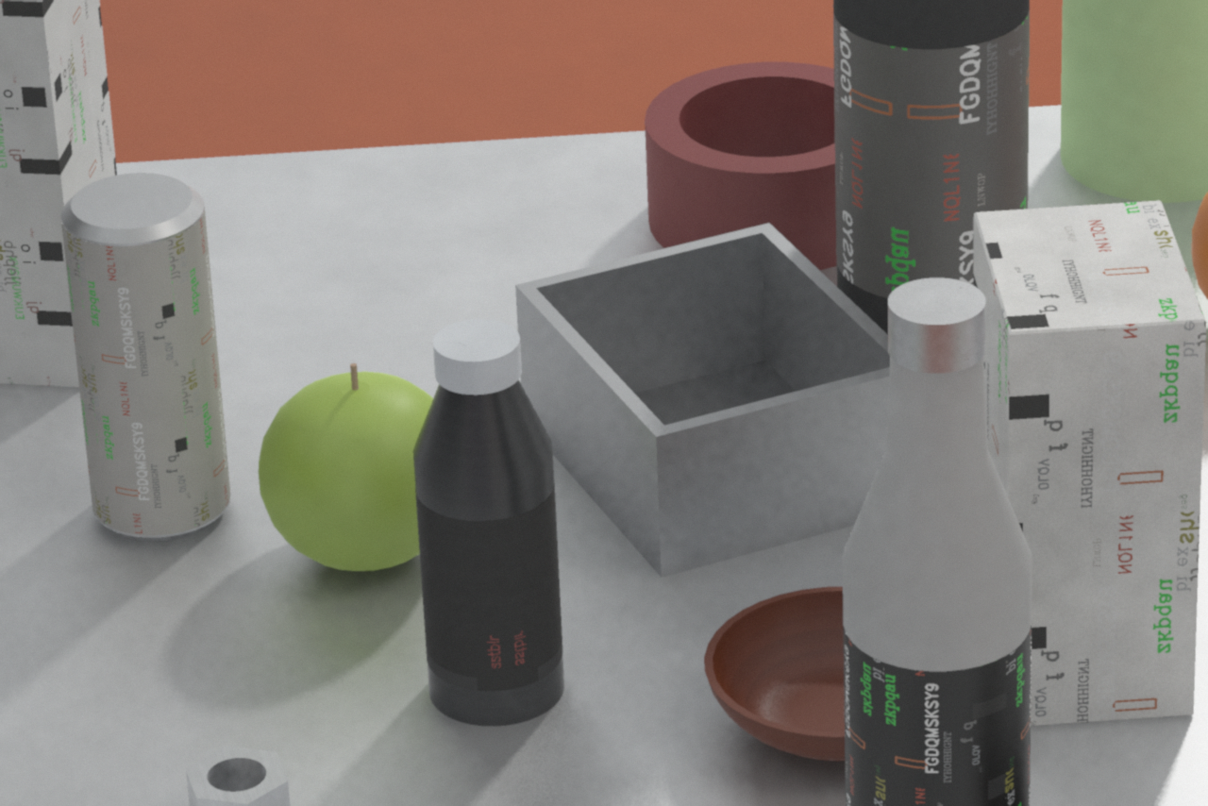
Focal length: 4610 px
the bin at <699, 362> distance to camera = 184 cm
the point at <86, 286> z distance from camera = 170 cm
camera distance difference the point at <224, 244> vs the bottle at <487, 534> = 36 cm
camera range to the can at <146, 355> = 171 cm
nearer the camera, the point at <981, 165> or the point at <510, 36> = the point at <981, 165>
depth at the point at <538, 42> = 358 cm
depth at the point at <1071, 57> = 196 cm
